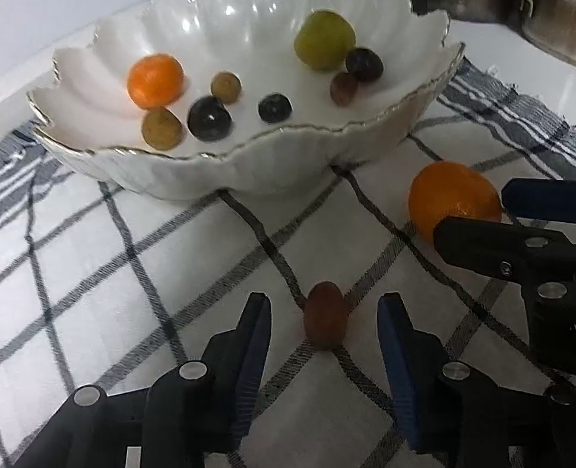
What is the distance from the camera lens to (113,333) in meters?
0.155

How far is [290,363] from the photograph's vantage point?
0.467ft

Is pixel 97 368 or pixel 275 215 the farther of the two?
pixel 275 215

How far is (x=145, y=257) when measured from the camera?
0.595 feet

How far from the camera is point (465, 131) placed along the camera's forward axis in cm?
22.4

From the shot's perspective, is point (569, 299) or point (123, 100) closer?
point (569, 299)

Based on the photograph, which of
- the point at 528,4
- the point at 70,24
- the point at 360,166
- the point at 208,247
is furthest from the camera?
the point at 528,4

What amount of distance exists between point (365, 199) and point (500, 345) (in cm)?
10.2

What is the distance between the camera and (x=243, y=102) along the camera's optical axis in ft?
0.817

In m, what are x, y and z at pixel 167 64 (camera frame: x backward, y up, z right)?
(-0.240, 0.123, -0.092)

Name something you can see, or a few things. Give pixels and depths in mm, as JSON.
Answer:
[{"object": "small reddish-brown fruit", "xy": [325, 315], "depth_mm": 142}, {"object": "white scalloped bowl", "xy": [269, 174], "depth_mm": 147}, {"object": "green fruit", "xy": [323, 39], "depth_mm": 243}]

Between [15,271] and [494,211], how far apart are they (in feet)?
0.884

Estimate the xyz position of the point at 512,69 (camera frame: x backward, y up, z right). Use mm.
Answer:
(-286, 162, 221)

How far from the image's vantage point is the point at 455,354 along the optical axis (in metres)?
0.136

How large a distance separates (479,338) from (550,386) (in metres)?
0.041

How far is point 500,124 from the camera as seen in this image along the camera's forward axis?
0.746ft

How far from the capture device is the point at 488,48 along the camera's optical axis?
31.7 cm

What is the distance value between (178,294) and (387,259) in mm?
100
